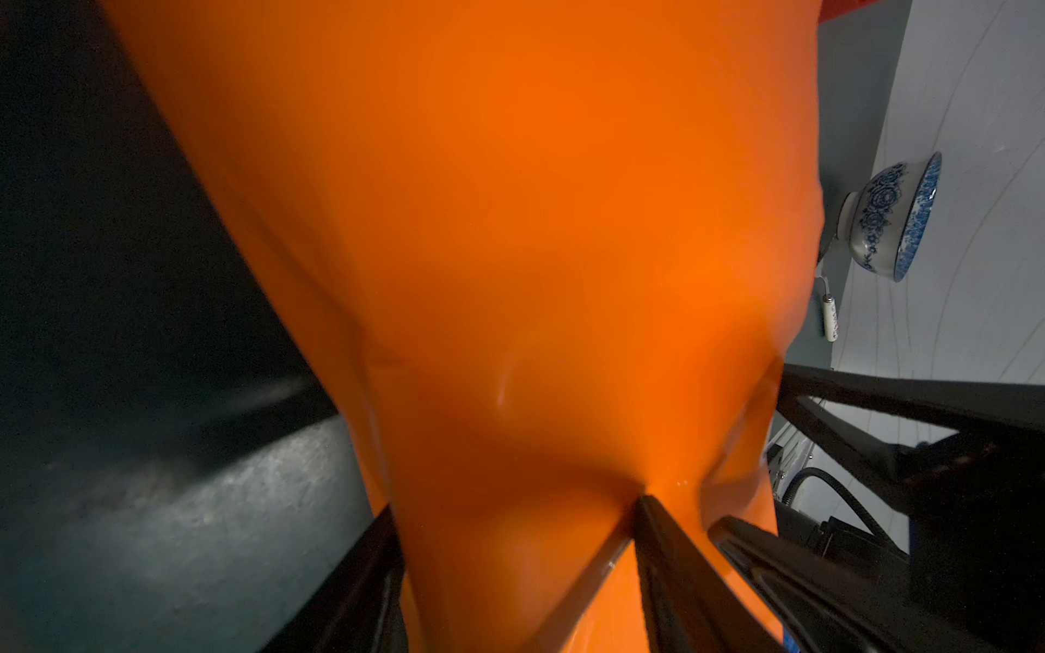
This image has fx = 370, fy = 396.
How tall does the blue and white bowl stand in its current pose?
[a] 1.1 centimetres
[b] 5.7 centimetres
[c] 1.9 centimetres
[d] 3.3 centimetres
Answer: b
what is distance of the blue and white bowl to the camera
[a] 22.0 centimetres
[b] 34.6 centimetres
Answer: b
